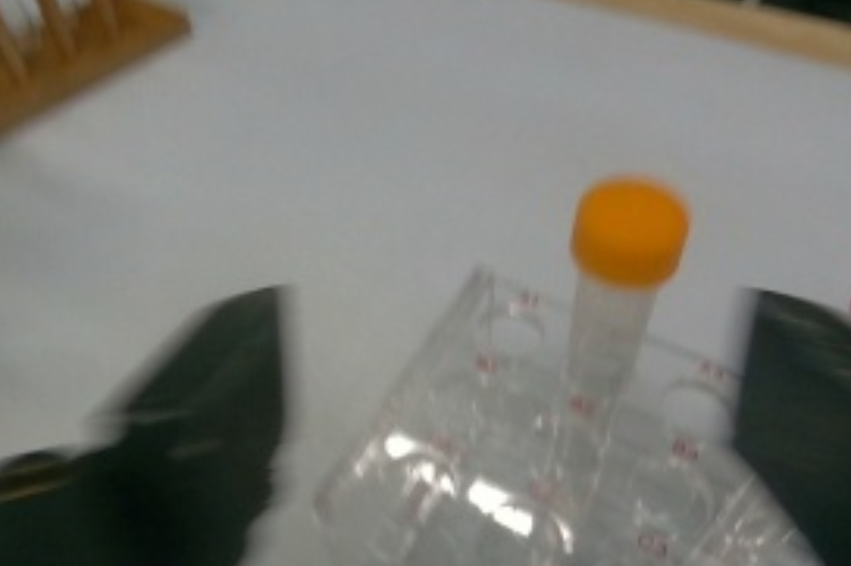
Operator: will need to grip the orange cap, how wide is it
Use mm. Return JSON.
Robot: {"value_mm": 20}
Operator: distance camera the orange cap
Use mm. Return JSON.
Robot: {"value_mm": 122}
